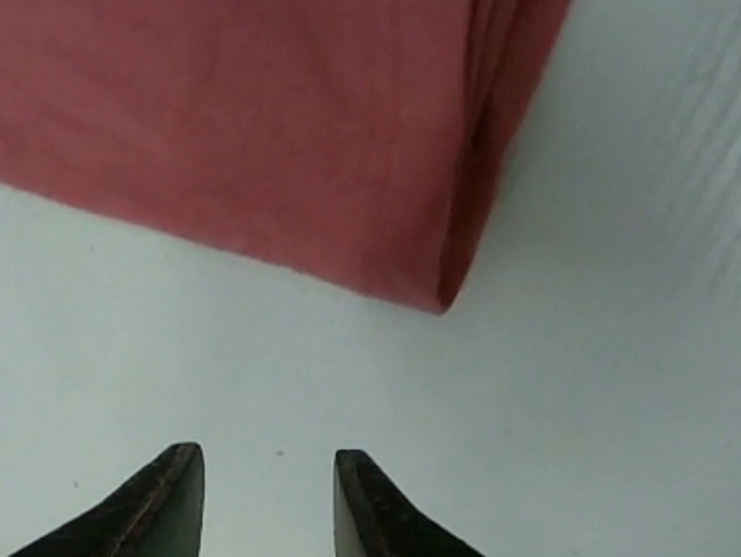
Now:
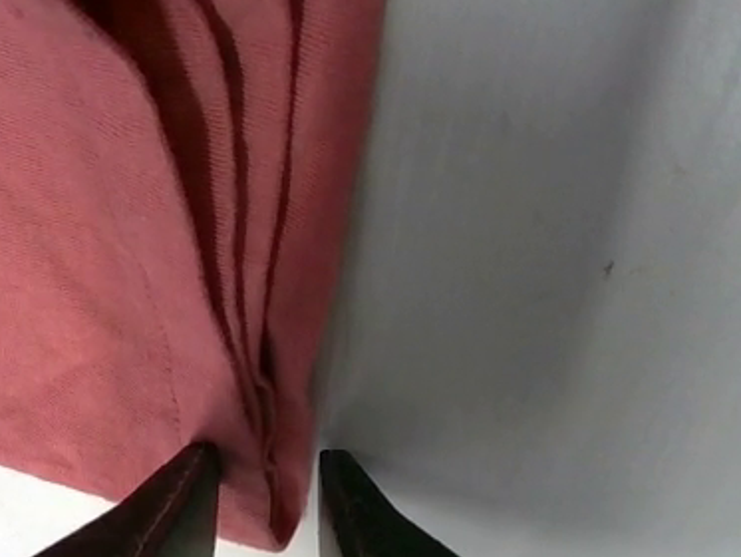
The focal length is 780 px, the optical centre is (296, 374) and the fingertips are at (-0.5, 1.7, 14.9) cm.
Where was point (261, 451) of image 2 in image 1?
[447, 223]
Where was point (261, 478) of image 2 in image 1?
[437, 251]
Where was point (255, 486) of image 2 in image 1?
[427, 259]
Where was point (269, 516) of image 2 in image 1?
[436, 285]
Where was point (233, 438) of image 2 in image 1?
[427, 208]
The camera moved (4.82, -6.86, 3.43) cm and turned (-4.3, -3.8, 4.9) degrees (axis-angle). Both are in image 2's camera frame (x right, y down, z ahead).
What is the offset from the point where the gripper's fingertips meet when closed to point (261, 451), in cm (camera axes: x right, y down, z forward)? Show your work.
Same point in image 1: (447, 223)
Lens distortion: small
With the camera's turn undone = (447, 223) rotated by (4.3, 3.8, -4.9) degrees = (488, 143)
Disparity in y = 143 - 451 = -308 px
Pixels from centre = 143 - 374 = -231 px
Depth = (focal length * move down - pixels from centre * move ahead) / disparity = (780 * (-6.86) - (-231) * 3.43) / (-308) = (-5350.8 - (-792.33)) / (-308) = -4558.47 / (-308) = 14.8 cm
Right of the camera = (x - centre x) * depth / focal length = (261 - 296) * 14.8 / 780 = -0.7 cm
Down from the camera = (y - centre y) * depth / focal length = (451 - 374) * 14.8 / 780 = 1.5 cm
Offset = (right, down, depth) - fingertips = (-0.7, 1.5, 14.8) - (-0.5, 1.7, 14.9) = (-0.2, -0.2, -0.1) cm
Between the fingers? yes
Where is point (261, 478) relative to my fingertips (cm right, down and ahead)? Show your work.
Same point in image 1: (437, 251)
Lens distortion: small
With the camera's turn undone = (437, 251) rotated by (4.3, 3.8, -4.9) degrees = (480, 174)
Disparity in y = 174 - 478 = -304 px
Pixels from centre = 174 - 374 = -200 px
Depth = (focal length * move down - pixels from centre * move ahead) / disparity = (780 * (-6.86) - (-200) * 3.43) / (-304) = (-5350.8 - (-686)) / (-304) = -4664.8 / (-304) = 15.3 cm
Right of the camera = (x - centre x) * depth / focal length = (261 - 296) * 15.3 / 780 = -0.7 cm
Down from the camera = (y - centre y) * depth / focal length = (478 - 374) * 15.3 / 780 = 2.0 cm
Offset = (right, down, depth) - fingertips = (-0.7, 2.0, 15.3) - (-0.5, 1.7, 14.9) = (-0.2, 0.3, 0.4) cm
Between the fingers? yes
